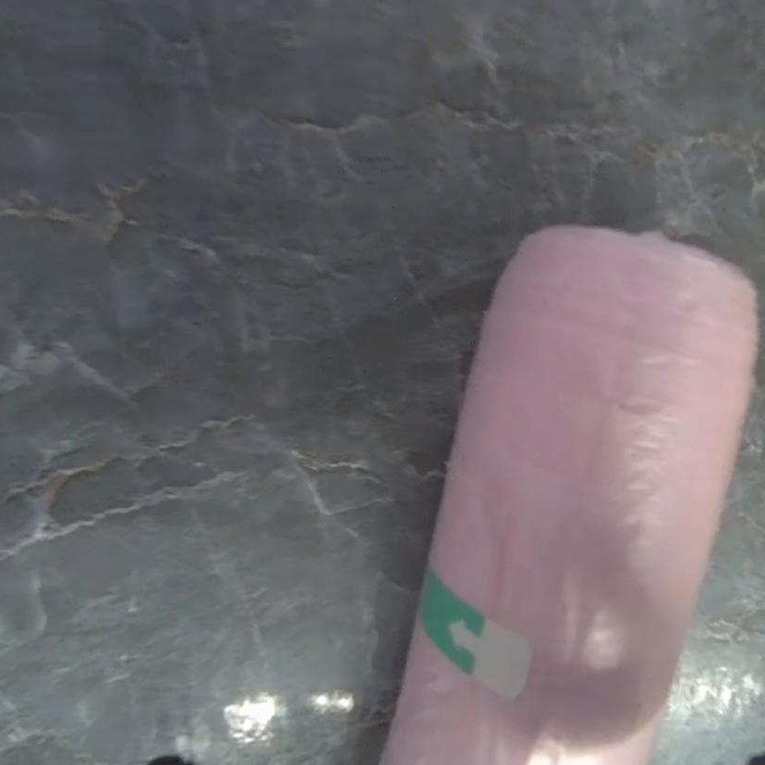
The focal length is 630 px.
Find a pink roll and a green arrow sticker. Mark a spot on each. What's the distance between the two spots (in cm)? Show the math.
Pink roll: pixel (592, 463), depth ≈ 9.4 cm
Green arrow sticker: pixel (492, 654), depth ≈ 10.1 cm
Offset across the image ≈ 3.2 cm
Depth offset = 10.1 - 9.4 = 0.7 cm
Straight-line distance = √(offset across the image² + depth offset²) = √(3.2² + 0.7²) = 3.3 cm
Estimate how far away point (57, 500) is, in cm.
12.7
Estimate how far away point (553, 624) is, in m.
0.098
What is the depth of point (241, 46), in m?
0.116
